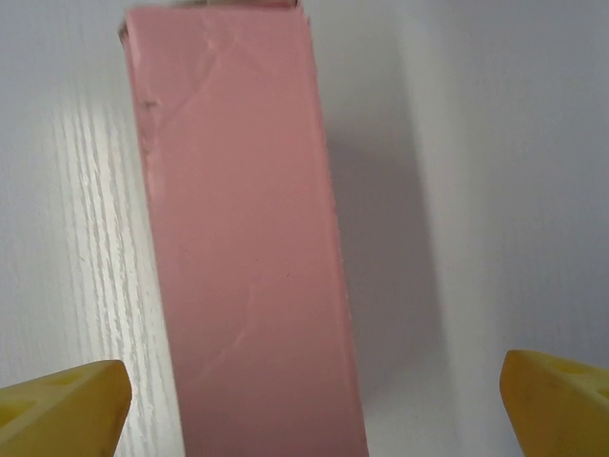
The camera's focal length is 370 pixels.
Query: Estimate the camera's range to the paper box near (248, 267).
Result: 7.6 cm
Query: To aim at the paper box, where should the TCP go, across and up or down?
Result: 1.3 cm left, 3.3 cm up
